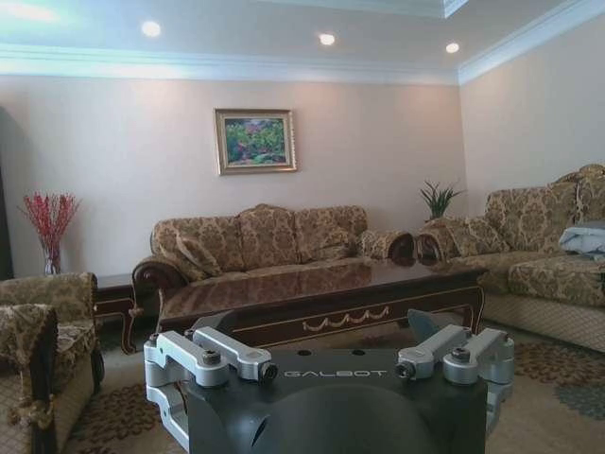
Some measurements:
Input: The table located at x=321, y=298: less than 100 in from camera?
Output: yes
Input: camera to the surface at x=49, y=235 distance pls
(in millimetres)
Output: 3027 mm
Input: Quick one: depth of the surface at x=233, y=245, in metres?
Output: 3.339 m
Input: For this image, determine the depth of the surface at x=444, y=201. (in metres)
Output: 4.062 m
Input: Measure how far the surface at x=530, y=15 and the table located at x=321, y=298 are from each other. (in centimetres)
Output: 343.8 cm
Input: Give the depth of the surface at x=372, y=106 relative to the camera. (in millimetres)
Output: 4125 mm
